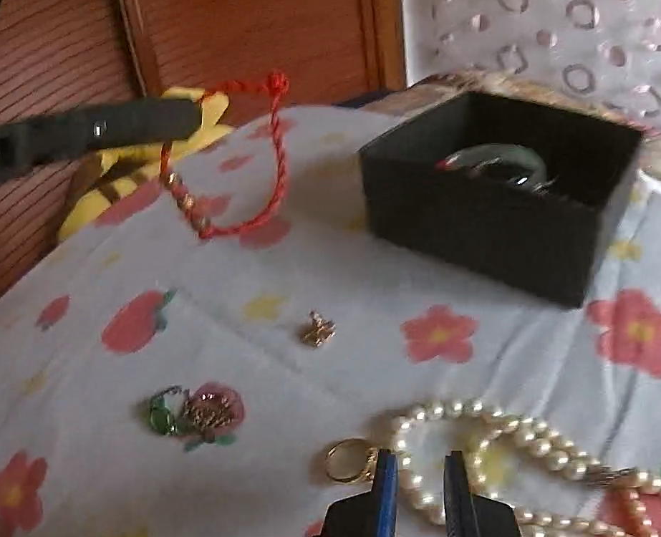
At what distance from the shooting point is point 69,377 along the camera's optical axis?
22.6 centimetres

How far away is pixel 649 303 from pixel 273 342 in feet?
0.623

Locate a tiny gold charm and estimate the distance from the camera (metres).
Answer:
[317,330], 0.204 metres

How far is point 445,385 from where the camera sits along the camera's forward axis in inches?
6.72

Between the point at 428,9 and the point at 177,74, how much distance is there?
1622 millimetres

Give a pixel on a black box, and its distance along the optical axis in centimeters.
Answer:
(495, 232), 19.4 centimeters

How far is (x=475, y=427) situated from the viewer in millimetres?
152

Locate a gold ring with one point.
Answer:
(348, 462)

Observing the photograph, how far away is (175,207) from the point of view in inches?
13.96

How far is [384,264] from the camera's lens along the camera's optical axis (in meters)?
0.239

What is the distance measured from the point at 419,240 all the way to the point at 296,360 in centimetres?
9.2

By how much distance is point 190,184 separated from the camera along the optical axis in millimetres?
386

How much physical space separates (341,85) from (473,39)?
110.2 cm

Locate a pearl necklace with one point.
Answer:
[558,462]

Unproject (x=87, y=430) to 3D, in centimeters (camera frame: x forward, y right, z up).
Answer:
(19.2, -13.0, -7.4)

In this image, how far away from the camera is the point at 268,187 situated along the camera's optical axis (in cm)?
34.1

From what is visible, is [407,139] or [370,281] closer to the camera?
[370,281]

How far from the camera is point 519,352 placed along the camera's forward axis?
175mm

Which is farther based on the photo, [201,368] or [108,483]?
[201,368]

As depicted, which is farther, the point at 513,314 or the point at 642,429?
the point at 513,314

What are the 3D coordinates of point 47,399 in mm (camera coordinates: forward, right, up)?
(216, -174, -65)
